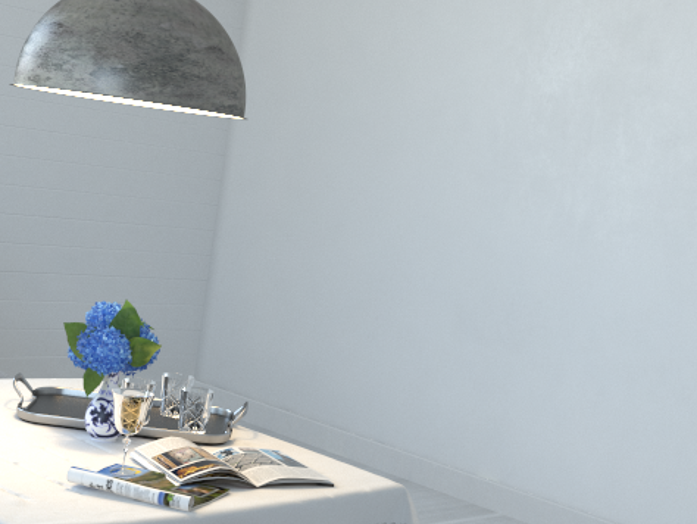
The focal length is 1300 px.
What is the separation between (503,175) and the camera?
20.3 feet

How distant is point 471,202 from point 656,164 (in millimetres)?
1040

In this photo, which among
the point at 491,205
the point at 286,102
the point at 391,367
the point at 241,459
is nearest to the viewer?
the point at 241,459

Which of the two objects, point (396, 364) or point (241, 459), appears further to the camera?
point (396, 364)

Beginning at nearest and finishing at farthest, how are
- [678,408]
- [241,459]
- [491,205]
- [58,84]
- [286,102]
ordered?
[58,84] → [241,459] → [678,408] → [491,205] → [286,102]

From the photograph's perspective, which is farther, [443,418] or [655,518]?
[443,418]

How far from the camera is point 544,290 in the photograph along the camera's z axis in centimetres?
599

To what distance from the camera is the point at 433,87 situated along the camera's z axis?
653cm

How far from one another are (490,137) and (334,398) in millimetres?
1658

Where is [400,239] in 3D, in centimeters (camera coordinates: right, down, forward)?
(27, -12, 664)

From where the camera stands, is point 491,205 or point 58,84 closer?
point 58,84

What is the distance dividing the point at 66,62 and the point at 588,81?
3.32 metres

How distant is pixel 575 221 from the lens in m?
5.89

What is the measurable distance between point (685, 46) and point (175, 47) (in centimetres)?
309

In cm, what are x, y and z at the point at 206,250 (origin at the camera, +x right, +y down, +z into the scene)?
(-83, -7, 767)

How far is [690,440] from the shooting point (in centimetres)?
544

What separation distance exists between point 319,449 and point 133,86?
162 inches

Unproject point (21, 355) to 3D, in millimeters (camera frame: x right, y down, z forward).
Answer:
(-1710, 487, 6904)

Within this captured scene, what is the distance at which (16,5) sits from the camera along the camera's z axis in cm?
657

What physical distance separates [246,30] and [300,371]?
202 cm

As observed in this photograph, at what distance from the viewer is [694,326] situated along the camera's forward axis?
544 cm

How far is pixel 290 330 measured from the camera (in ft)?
23.6

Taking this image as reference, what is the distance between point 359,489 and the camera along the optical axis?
324 centimetres
